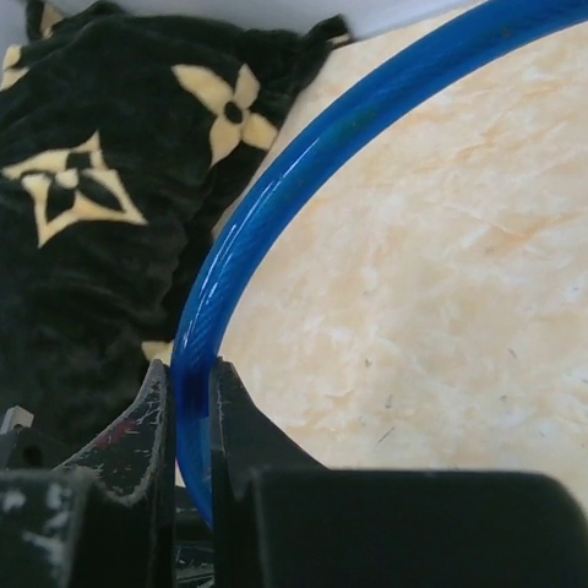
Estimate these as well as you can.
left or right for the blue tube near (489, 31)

Right.

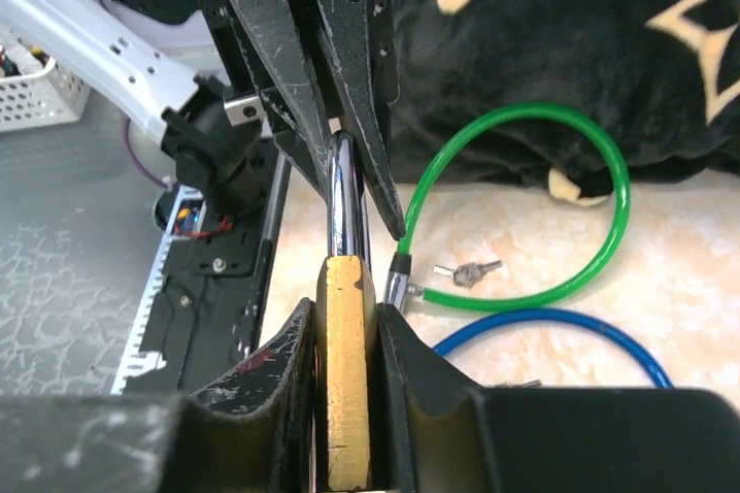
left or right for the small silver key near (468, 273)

Right.

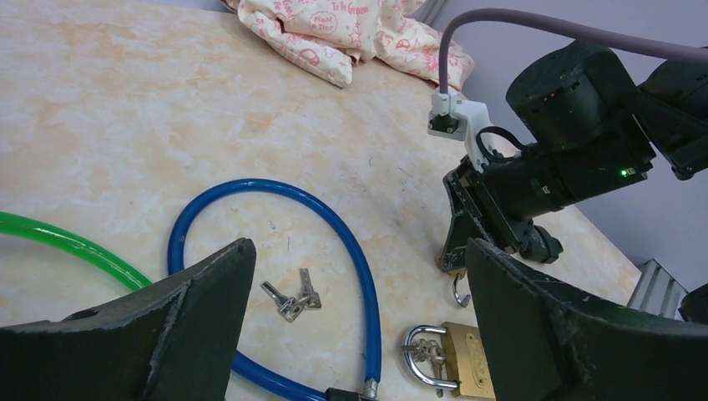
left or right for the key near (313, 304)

Left.

